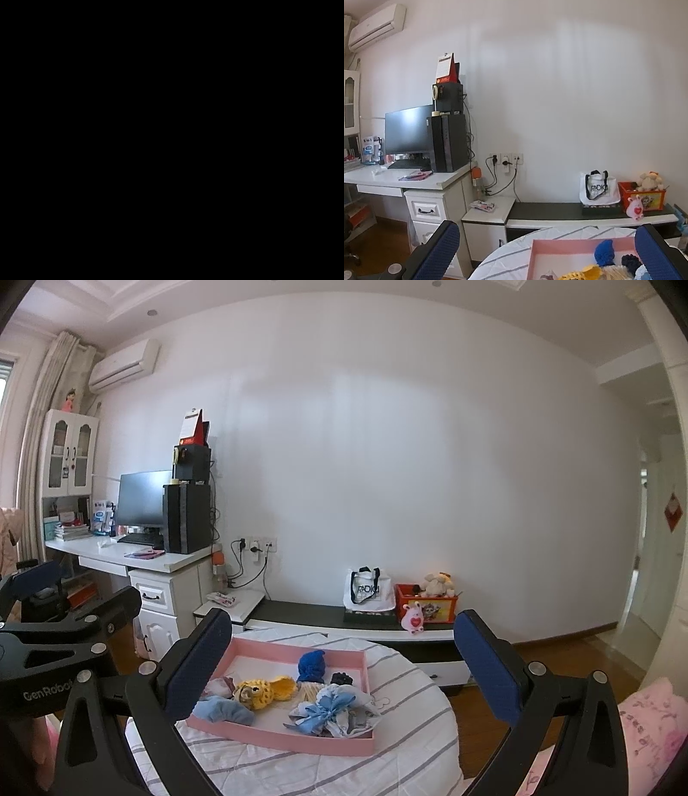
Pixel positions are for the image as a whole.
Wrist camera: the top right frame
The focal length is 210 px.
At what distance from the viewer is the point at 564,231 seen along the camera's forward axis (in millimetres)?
635

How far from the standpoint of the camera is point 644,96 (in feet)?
4.708

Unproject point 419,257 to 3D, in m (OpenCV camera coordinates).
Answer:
(-0.044, 0.049, 0.075)

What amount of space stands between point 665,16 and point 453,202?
232.1 cm

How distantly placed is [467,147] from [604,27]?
1.484 m

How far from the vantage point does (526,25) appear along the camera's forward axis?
157.0 centimetres

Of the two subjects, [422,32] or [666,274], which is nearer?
[666,274]

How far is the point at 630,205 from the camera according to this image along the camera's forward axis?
4.205 ft

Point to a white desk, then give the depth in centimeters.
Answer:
[393,184], 129.6 centimeters

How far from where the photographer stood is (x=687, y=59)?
1.300 meters

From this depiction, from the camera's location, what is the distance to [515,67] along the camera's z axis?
5.314 feet

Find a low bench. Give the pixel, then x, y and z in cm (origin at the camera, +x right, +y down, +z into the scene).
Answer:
(580,213), at (46.3, 53.8, 143.4)

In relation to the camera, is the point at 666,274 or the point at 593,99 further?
the point at 593,99

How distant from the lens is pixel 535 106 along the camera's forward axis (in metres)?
1.617

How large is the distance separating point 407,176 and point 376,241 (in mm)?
1131

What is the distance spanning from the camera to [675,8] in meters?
1.259

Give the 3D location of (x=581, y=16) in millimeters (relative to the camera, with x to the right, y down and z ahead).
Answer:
(496, -1040, 1470)

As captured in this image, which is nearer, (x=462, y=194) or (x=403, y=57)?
(x=462, y=194)

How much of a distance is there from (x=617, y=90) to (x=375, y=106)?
2417 millimetres
